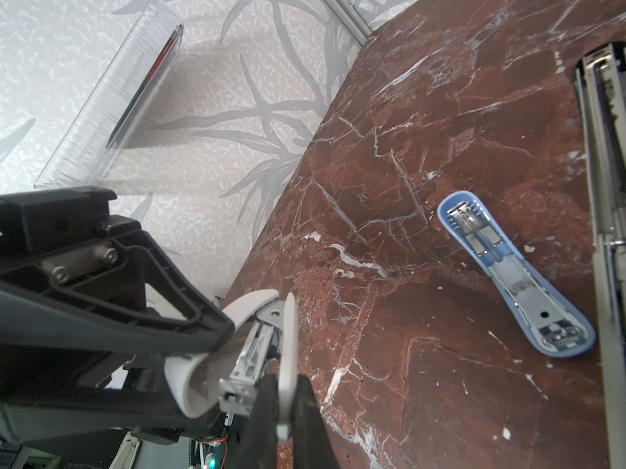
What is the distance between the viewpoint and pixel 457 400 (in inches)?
7.68

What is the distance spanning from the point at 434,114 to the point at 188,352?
0.370 meters

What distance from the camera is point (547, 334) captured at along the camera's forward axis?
170 millimetres

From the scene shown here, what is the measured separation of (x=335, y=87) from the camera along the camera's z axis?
27.59 inches

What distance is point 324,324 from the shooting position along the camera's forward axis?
32.2 cm

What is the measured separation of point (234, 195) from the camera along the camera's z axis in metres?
0.633

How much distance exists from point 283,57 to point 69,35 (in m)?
0.422

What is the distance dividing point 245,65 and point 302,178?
280 millimetres

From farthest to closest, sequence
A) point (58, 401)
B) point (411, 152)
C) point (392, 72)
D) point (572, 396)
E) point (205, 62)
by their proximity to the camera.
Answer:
point (205, 62), point (392, 72), point (411, 152), point (572, 396), point (58, 401)

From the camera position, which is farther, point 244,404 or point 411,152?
point 411,152

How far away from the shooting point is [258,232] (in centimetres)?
67.9

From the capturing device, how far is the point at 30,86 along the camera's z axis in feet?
1.385

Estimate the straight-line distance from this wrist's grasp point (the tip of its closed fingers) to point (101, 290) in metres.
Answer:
0.083

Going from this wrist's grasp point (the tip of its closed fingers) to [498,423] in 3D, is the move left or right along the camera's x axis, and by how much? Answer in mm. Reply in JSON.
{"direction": "right", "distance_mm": 124}

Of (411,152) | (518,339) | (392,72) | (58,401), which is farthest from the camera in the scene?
(392,72)

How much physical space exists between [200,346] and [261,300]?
0.124 ft

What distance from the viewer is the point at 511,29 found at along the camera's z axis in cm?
31.8

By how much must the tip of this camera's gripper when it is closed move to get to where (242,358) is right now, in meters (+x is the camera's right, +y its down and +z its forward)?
(-0.014, -0.008, 0.003)

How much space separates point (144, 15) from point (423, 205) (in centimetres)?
53.4

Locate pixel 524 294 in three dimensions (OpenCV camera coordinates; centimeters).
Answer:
(13.2, 3.6, 18.4)

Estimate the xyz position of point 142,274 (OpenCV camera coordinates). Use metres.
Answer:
(-0.083, 0.018, 0.120)

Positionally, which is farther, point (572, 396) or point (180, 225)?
point (180, 225)

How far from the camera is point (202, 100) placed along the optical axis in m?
0.562

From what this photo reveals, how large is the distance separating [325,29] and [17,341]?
78.1cm

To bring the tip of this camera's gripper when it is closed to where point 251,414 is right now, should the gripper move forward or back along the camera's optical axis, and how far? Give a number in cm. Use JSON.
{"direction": "back", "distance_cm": 2.1}

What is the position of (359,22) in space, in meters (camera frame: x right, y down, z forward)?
(0.109, -0.482, 0.664)

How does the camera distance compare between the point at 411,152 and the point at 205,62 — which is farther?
the point at 205,62
